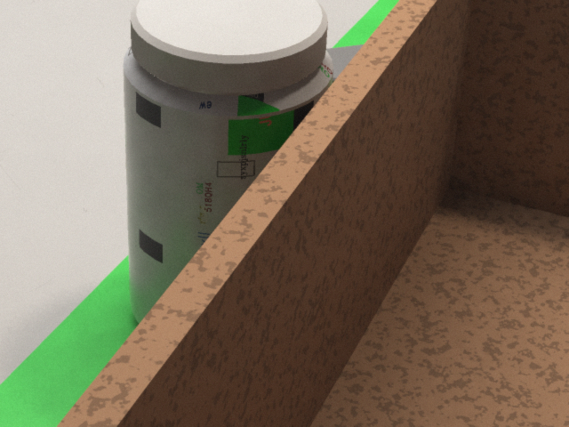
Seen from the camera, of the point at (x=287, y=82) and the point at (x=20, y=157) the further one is the point at (x=20, y=157).
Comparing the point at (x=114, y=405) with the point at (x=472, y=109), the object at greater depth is the point at (x=472, y=109).
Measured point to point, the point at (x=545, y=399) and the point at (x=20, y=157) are 0.271 m apart.
